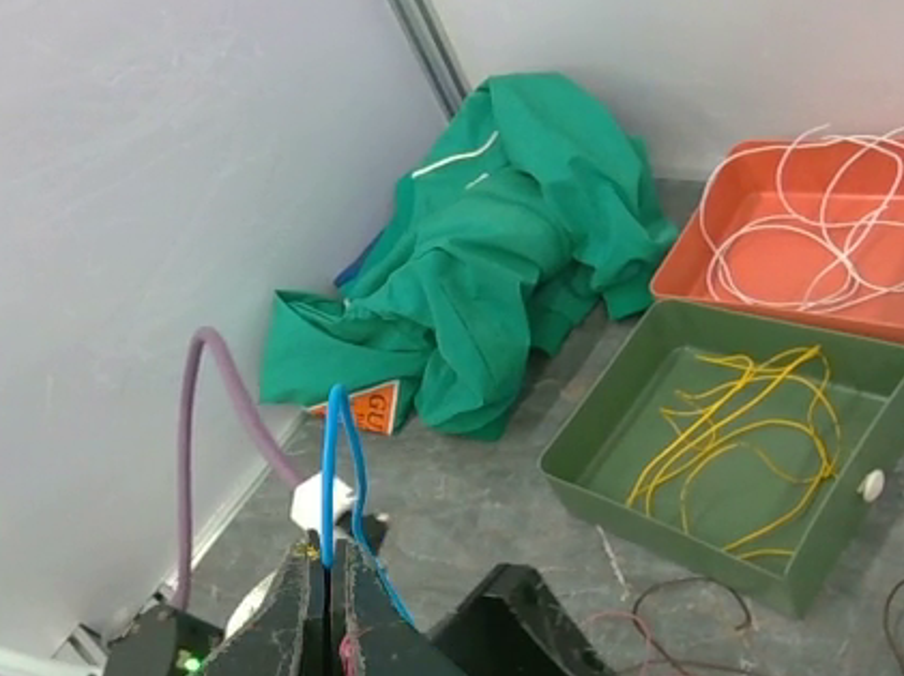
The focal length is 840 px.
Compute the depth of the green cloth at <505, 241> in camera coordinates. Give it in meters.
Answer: 0.691 m
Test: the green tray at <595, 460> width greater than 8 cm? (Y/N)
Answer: Y
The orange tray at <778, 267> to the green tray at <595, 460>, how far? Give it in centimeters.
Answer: 22.9 cm
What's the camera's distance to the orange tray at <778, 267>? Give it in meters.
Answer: 0.697 m
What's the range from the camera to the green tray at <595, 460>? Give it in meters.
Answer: 0.674 m
